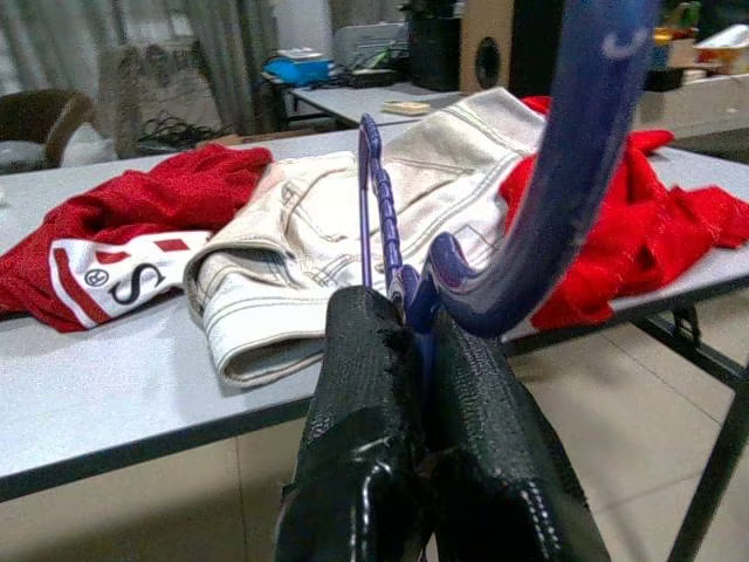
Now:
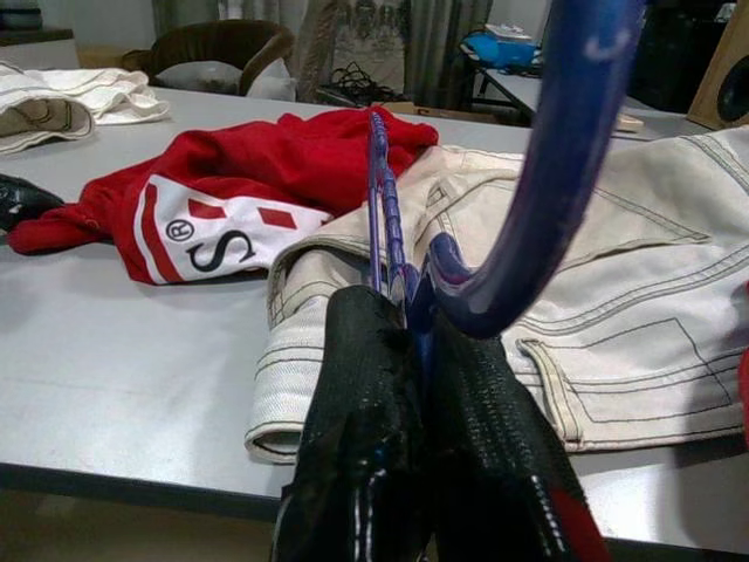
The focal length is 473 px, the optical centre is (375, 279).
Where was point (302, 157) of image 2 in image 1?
[170, 196]
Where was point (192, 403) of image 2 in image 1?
[160, 385]
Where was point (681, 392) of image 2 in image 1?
hidden
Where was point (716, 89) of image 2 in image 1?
[473, 68]
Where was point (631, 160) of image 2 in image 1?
[416, 134]
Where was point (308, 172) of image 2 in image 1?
[179, 206]
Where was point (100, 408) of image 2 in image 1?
[88, 413]
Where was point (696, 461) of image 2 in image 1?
hidden
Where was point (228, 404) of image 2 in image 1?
[189, 376]
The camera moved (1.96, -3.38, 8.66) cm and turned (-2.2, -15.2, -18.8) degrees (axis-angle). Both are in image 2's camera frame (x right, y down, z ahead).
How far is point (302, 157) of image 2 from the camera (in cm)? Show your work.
Match in image 1: (170, 196)
Lens distortion: small
Corrected for the turn = (170, 196) rotated by (2.2, 15.2, 18.8) degrees = (341, 145)
Parallax in x = 341 - 302 = 39 px
Pixels from centre = 341 - 375 = -34 px
Depth = (focal length · move right - pixels from centre · move ahead) / parallax = (473 · 1.96 - (-34) · 8.66) / 39 = (927.08 - (-294.44)) / 39 = 1221.52 / 39 = 31.3 cm
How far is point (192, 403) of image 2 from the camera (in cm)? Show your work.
Match in image 1: (160, 385)
Lens distortion: small
Corrected for the turn = (160, 385) rotated by (2.2, 15.2, 18.8) degrees = (280, 309)
Parallax in y = 309 - 403 = -94 px
Pixels from centre = 309 - 279 = 30 px
Depth = (focal length · move down - pixels from centre · move ahead) / parallax = (473 · (-3.38) - 30 · 8.66) / (-94) = (-1598.74 - 259.8) / (-94) = -1858.54 / (-94) = 19.8 cm
